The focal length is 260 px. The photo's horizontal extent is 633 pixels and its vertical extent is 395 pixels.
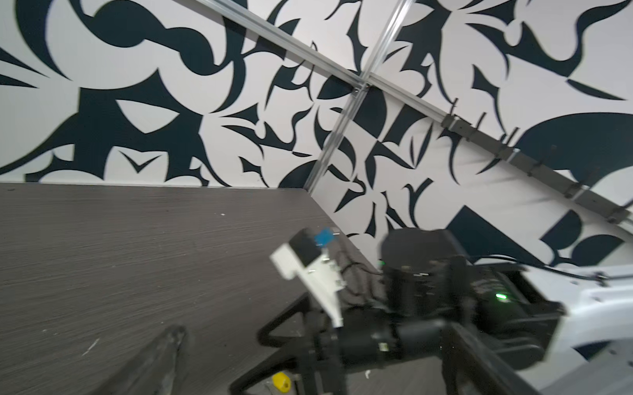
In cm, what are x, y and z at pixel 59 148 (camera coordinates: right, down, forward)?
(-49.6, -8.8, 49.0)

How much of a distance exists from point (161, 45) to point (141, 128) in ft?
0.56

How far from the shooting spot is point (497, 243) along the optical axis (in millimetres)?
667

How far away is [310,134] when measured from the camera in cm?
91.0

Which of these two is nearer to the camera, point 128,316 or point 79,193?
point 128,316

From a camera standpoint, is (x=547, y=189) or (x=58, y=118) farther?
(x=547, y=189)

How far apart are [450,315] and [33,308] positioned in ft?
1.64

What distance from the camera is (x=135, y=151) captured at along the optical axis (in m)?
0.58

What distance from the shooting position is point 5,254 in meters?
0.36

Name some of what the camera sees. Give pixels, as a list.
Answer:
- yellow key (282,383)

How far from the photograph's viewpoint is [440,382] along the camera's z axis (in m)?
0.57

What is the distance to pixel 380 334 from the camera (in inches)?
9.68

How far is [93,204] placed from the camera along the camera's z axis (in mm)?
497

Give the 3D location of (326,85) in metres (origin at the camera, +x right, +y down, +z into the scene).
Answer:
(0.033, -0.336, 0.826)

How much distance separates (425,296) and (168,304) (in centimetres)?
39.6

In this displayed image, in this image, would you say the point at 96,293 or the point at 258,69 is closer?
the point at 96,293

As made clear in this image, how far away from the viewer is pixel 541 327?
23.0 centimetres

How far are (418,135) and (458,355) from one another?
0.79 m
